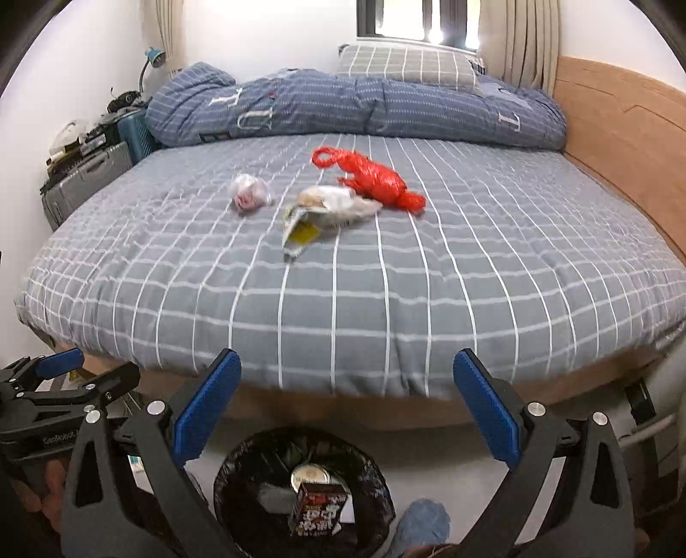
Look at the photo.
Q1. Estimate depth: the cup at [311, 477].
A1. About 45.6 centimetres

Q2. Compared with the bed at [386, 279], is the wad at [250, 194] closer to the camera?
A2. No

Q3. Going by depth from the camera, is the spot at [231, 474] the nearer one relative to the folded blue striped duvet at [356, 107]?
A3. Yes

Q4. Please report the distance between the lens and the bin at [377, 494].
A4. About 30.6 centimetres

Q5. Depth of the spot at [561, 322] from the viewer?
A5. About 22.8 centimetres

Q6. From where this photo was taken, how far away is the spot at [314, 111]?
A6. About 77.1 centimetres

